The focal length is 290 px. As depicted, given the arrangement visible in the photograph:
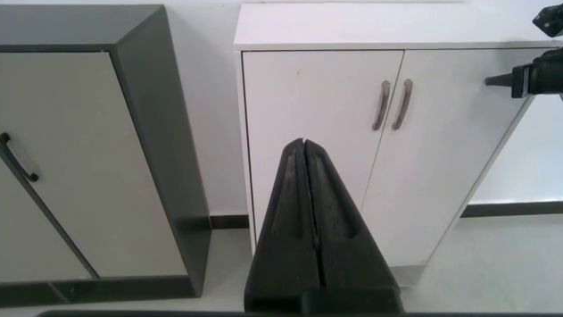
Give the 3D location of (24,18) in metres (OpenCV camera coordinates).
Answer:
(-0.480, -0.261, 0.544)

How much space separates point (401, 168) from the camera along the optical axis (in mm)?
614

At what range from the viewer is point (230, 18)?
66.8 centimetres

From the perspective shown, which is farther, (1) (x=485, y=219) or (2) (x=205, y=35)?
(1) (x=485, y=219)

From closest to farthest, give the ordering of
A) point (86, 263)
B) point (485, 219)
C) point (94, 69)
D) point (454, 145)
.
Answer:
1. point (94, 69)
2. point (454, 145)
3. point (86, 263)
4. point (485, 219)

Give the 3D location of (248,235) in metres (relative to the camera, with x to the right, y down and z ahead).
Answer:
(-0.124, 0.286, 1.084)

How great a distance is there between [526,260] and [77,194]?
4.720 feet

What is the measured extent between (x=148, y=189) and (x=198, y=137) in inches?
11.11

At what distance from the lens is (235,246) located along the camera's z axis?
1.044 meters

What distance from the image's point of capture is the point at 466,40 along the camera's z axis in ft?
1.505

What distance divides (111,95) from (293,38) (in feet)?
1.013

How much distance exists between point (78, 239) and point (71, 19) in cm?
49.0

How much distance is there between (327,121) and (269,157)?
0.133 m

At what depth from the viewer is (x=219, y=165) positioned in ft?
3.045

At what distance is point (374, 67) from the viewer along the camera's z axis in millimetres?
469

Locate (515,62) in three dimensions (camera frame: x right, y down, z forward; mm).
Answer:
(384, -157, 481)

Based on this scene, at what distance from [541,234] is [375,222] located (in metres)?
0.898

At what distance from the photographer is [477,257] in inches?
41.81

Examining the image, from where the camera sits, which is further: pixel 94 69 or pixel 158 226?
pixel 158 226

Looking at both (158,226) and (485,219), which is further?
(485,219)

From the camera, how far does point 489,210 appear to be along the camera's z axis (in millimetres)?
1212

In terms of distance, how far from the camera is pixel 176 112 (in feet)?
2.344

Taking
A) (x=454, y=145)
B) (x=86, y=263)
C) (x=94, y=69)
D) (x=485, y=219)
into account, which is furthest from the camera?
(x=485, y=219)
